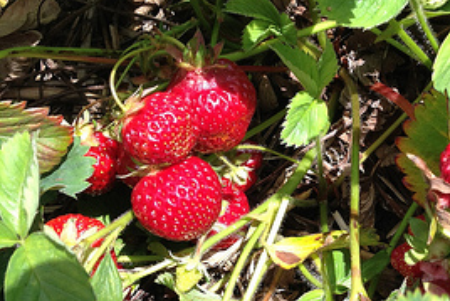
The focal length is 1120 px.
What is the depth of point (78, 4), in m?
0.500
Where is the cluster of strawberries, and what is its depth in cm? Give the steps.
Position in the image: (178, 150)
Opposite edges: (140, 222), (235, 64)
Size in the image = sqrt((235 - 140)^2 + (222 - 64)^2) = 184 px
Physical size ≈ 6.8 cm
Depth = focal length * physical size / size in the image = 1120 * 6.8 / 184 = 41.4 cm
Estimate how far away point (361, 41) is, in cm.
46.8
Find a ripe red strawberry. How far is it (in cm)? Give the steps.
Position in the image: (217, 103)
Opposite edges: (205, 66), (230, 148)
Size in the image = sqrt((230 - 205)^2 + (148 - 66)^2) = 86 px
Physical size ≈ 3.2 cm
Depth = focal length * physical size / size in the image = 1120 * 3.2 / 86 = 41.7 cm
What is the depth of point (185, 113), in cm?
40.5
